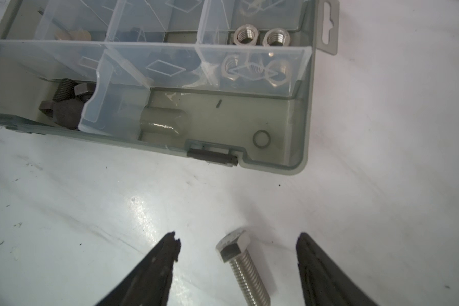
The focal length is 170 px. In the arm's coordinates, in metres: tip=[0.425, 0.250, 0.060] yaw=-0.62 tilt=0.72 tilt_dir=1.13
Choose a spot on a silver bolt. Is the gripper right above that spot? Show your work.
Silver bolt: at (231, 246)
Where the gripper would land: (239, 228)
Error right in the picture ≈ -0.004 m
Error up in the picture ≈ -0.009 m
Picture right, in the arm's axes = (cos(yaw), sin(yaw)) = (cos(-0.62), sin(-0.62)) = (0.814, -0.581)
Picture up, in the arm's axes = (-sin(yaw), cos(yaw)) = (0.581, 0.814)
Move = error right × picture right + error up × picture up = -0.004 × (0.814, -0.581) + (-0.009) × (0.581, 0.814) = (-0.008, -0.005) m
Goal = tip + move = (0.425, 0.250) + (-0.008, -0.005) = (0.417, 0.245) m
Distance to move = √((-0.008)² + (-0.005)²) = 0.009 m
Lined up (within 0.02 m)? 0.009 < 0.02, so yes
